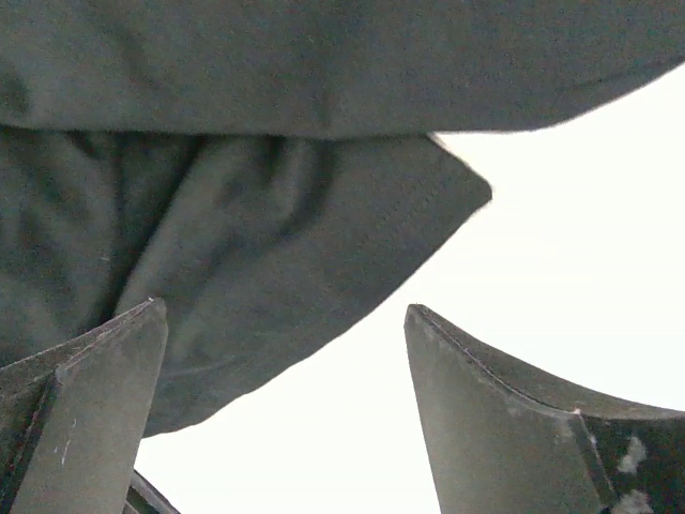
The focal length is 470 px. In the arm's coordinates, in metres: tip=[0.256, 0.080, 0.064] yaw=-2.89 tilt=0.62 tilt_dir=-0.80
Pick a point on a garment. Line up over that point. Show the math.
Garment: pixel (110, 152)
Where the gripper would land: (325, 264)
Offset right in the image ~ -0.065 m
Offset up in the image ~ 0.048 m
Image right, in the arm's axes = (cos(yaw), sin(yaw)) = (cos(-2.89), sin(-2.89)) = (-0.969, -0.249)
Image up, in the arm's axes = (-sin(yaw), cos(yaw)) = (0.249, -0.969)
Move = offset right * image right + offset up * image up = -0.065 * (-0.969, -0.249) + 0.048 * (0.249, -0.969) = (0.075, -0.030) m
Goal = tip + move = (0.256, 0.080) + (0.075, -0.030) = (0.331, 0.050) m
Distance to move = sqrt(0.075**2 + (-0.030)**2) = 0.081 m
Lined up to begin with (within 0.02 m)? 0.081 >= 0.02, so no
